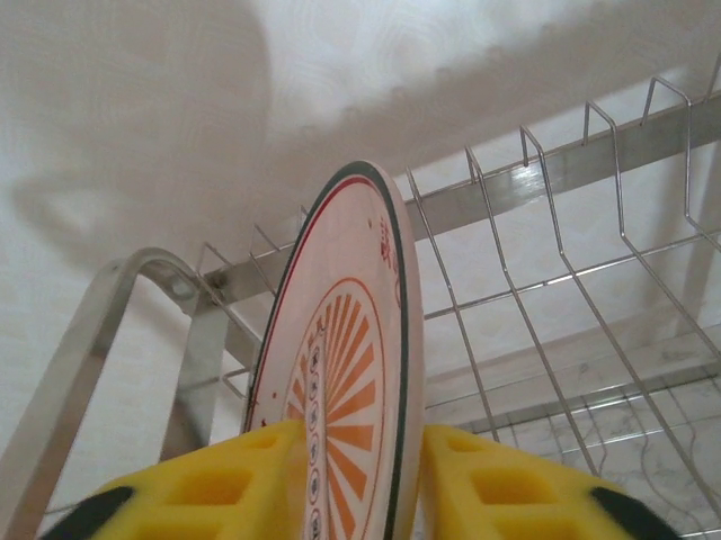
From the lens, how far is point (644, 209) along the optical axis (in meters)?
0.359

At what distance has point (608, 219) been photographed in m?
0.362

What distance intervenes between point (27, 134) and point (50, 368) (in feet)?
0.538

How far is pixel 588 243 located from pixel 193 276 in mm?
319

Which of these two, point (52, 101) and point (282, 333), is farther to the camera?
point (52, 101)

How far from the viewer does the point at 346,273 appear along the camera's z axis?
152mm

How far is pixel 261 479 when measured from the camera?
67mm

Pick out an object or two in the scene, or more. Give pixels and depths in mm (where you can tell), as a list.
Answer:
- chrome wire dish rack [587, 165]
- round sunburst plate [350, 326]: 141 mm

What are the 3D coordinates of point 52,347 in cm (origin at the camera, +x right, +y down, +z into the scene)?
(-27.9, 6.7, 39.7)

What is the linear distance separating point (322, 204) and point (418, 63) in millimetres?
126

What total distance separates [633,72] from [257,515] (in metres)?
0.326

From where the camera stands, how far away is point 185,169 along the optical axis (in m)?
0.284

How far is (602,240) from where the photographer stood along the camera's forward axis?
0.378 meters

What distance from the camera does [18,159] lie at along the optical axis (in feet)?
0.880

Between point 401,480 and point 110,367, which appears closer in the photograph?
point 401,480

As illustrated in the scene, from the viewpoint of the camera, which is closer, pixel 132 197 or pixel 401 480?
pixel 401 480

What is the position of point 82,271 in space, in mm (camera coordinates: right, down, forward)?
(-212, -2, 336)

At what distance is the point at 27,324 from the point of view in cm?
37.3
